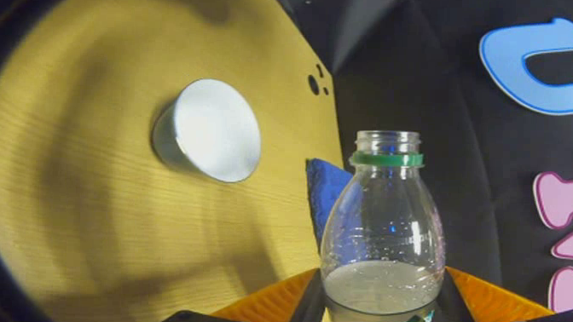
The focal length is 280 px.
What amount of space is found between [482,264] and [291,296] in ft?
1.654

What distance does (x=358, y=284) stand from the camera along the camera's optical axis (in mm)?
104

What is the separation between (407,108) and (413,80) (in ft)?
0.265

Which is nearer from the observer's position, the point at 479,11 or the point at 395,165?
the point at 395,165

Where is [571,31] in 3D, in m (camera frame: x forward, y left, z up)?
(0.353, -0.646, 0.420)

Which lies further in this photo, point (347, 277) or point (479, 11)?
point (479, 11)

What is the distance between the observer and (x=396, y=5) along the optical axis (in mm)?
585

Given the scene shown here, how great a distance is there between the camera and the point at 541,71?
0.412m

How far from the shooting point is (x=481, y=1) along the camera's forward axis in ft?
1.547

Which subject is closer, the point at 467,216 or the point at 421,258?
the point at 421,258

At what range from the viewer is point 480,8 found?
1.567 feet

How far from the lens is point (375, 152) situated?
11.3cm

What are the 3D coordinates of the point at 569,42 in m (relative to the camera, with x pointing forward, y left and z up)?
(0.361, -0.630, 0.378)

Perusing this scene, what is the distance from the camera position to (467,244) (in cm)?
44.1

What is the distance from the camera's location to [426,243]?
0.332 feet

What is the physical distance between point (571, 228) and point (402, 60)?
56.1 centimetres

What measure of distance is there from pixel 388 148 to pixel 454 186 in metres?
0.472
